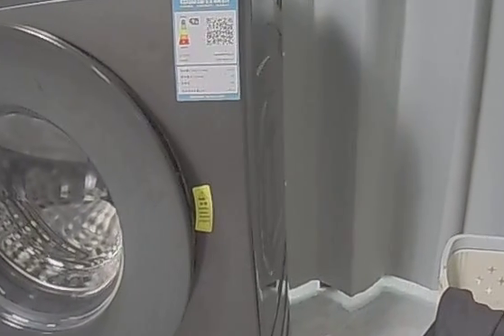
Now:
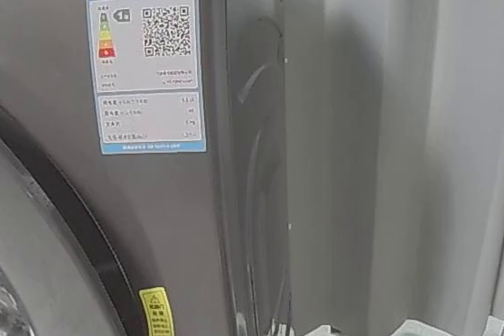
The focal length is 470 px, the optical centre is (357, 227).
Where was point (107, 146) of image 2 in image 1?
[180, 96]
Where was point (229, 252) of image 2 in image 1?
[250, 163]
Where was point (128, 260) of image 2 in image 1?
[188, 168]
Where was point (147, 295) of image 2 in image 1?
[198, 191]
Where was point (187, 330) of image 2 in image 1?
[221, 215]
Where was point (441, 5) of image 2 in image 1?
[408, 11]
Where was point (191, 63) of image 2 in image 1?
[233, 49]
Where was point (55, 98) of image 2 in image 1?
[149, 67]
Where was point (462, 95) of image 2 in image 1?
[426, 83]
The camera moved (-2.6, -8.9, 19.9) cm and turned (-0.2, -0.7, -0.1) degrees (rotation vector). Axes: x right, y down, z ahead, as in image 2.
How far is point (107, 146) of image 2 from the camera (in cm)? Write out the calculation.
In image 1: (180, 96)
Lens distortion: too large to triangulate
Estimated depth ≈ 26.4 cm
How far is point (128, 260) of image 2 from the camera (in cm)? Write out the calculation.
In image 1: (188, 168)
Lens distortion: too large to triangulate
Estimated depth ≈ 29.6 cm
